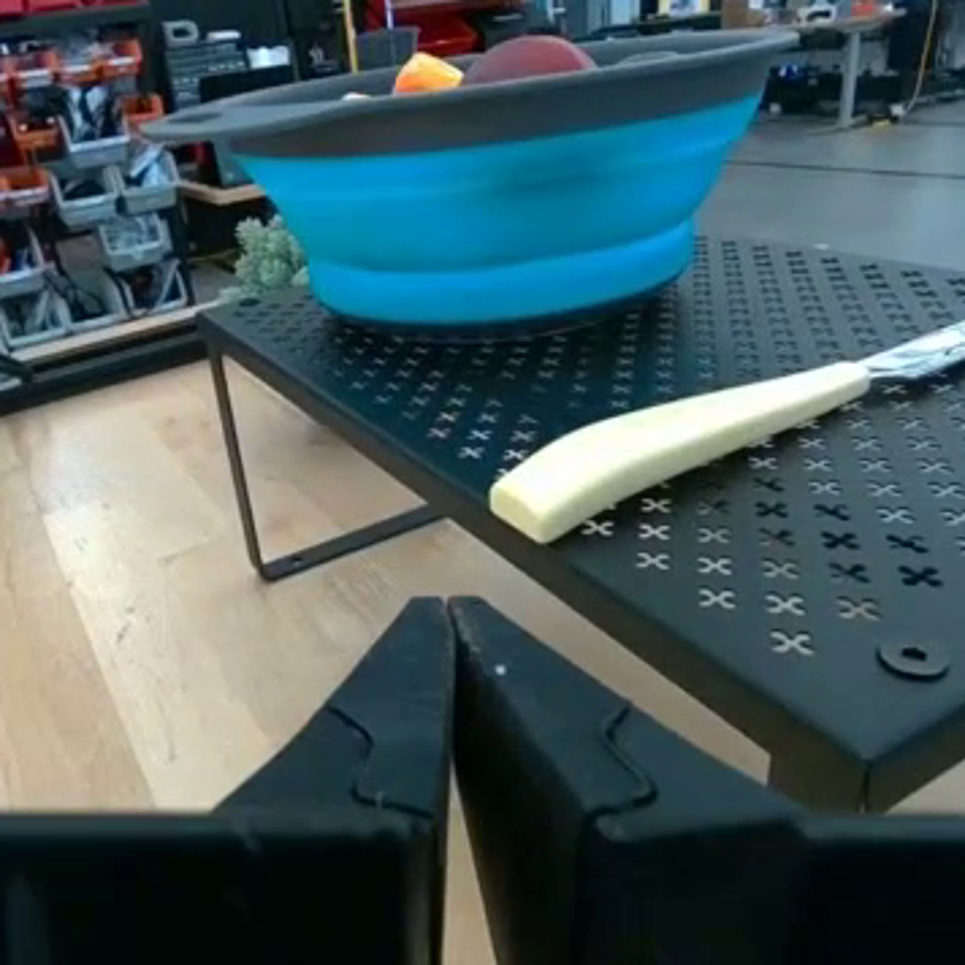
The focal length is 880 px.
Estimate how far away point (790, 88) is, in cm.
647.7
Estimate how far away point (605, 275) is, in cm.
27.5
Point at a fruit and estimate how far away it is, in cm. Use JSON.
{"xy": [529, 55], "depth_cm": 24.6}
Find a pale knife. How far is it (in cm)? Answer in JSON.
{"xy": [638, 448], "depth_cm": 19.1}
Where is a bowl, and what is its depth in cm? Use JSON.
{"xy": [489, 204], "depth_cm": 25.1}
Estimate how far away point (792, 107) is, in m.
6.568
